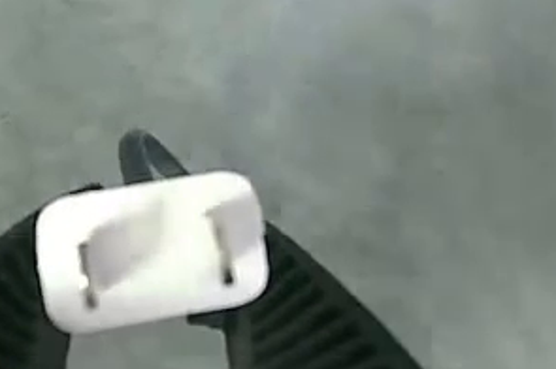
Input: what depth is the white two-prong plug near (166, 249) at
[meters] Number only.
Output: 0.107
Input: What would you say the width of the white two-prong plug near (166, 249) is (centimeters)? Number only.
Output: 1.7
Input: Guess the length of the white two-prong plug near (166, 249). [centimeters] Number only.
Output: 2.8
